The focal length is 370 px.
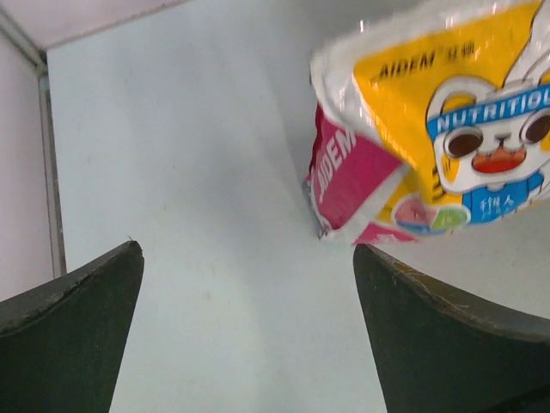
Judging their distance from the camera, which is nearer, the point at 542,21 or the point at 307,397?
the point at 542,21

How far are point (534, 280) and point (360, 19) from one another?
407 mm

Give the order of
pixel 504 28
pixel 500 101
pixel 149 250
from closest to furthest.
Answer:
pixel 504 28 < pixel 500 101 < pixel 149 250

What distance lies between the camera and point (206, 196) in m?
0.471

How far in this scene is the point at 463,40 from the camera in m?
0.219

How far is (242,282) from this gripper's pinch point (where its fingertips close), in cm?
29.1

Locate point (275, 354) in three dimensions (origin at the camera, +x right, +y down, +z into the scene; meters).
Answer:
(0.000, 0.160, 0.400)

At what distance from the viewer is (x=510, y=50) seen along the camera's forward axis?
0.743ft

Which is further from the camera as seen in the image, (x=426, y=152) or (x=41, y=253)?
(x=41, y=253)

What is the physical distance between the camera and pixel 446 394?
8.2cm

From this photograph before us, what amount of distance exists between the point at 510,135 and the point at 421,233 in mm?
102

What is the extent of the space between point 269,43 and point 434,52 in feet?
1.221

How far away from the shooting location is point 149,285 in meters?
0.438

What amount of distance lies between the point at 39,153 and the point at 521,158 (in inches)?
24.02

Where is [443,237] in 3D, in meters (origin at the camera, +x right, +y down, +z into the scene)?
(0.188, 0.034, 0.428)

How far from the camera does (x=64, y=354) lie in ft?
0.280

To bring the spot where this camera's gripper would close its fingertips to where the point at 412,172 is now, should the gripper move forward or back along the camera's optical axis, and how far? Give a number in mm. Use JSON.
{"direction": "forward", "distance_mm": 111}

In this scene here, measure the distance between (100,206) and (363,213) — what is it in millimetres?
346

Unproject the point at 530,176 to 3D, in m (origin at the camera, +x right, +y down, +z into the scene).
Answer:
(0.189, -0.022, 0.286)

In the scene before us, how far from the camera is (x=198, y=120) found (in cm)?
51.1

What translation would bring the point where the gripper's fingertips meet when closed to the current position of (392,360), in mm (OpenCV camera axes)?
(47, 28, -37)

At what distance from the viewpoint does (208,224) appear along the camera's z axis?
0.457m

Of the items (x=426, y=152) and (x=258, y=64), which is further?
(x=258, y=64)

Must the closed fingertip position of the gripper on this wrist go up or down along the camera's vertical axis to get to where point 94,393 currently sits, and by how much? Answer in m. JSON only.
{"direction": "down", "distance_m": 0.035}

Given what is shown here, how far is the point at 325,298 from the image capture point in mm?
416

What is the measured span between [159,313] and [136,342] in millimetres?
41

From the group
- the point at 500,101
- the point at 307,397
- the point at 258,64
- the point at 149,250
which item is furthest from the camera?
the point at 258,64
